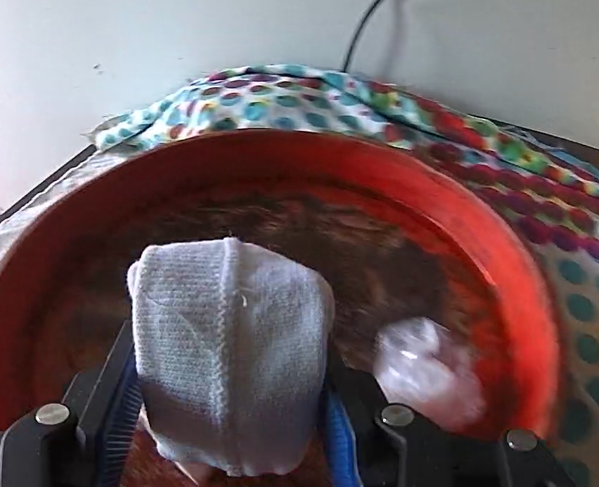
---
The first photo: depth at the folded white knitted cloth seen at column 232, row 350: 85 mm
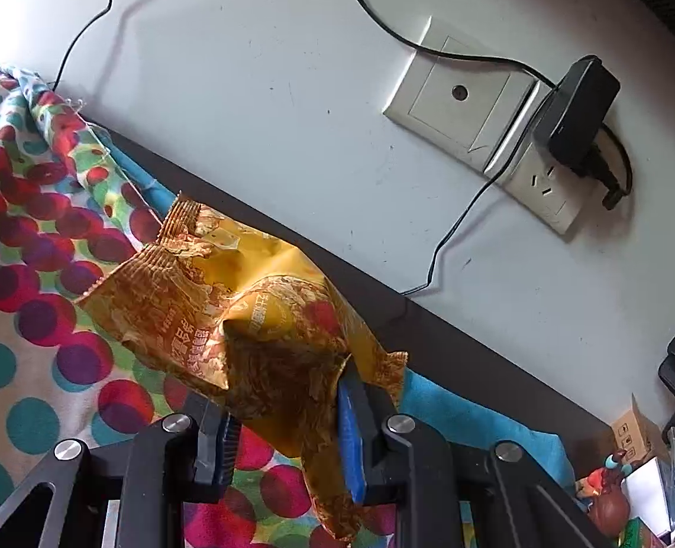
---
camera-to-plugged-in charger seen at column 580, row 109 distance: 164 mm
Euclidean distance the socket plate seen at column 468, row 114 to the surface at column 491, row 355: 202 mm
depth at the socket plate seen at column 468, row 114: 225 mm
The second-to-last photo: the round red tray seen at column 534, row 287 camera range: 218 mm
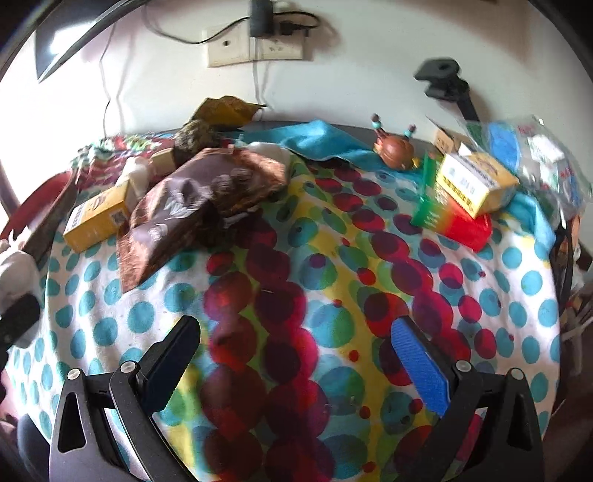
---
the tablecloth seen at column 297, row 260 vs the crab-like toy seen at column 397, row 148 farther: The crab-like toy
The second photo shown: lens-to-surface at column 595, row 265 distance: 254 mm
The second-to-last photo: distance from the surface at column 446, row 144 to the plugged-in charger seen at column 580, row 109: 102 mm
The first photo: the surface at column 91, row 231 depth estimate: 287 mm
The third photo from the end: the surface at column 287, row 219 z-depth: 311 mm
